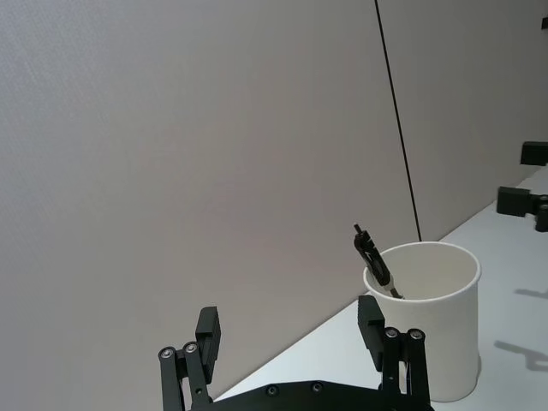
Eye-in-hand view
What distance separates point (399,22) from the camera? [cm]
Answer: 41.8cm
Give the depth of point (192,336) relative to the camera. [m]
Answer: 0.327m
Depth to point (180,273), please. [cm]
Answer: 31.6cm
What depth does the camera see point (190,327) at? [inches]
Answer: 12.9in
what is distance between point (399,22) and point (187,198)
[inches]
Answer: 13.4in
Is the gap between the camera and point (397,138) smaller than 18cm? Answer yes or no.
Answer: no
